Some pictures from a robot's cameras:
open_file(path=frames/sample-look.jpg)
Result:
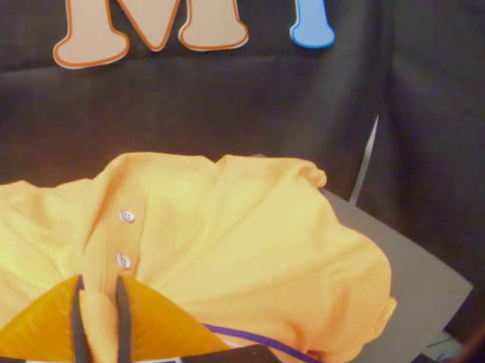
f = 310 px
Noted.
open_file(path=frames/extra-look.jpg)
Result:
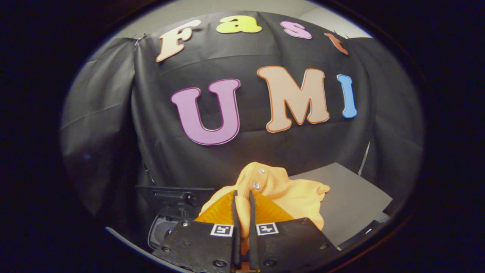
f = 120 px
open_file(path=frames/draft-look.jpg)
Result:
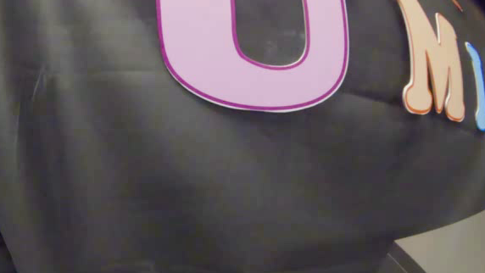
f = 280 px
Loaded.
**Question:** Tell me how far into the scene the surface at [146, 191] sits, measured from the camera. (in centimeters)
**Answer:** 37

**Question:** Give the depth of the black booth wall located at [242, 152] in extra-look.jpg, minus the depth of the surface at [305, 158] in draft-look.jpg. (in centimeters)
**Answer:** 13

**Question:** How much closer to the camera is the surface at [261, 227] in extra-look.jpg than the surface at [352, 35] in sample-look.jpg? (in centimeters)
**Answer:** 60

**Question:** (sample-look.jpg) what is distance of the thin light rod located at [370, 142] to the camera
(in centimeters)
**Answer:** 93

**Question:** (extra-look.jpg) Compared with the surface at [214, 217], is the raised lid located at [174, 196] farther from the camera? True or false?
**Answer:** true

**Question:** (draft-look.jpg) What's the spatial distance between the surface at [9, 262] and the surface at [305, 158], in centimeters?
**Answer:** 48

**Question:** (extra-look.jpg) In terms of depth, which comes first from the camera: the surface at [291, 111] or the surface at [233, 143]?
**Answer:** surface at [291, 111]

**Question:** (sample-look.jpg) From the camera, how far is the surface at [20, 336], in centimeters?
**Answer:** 7

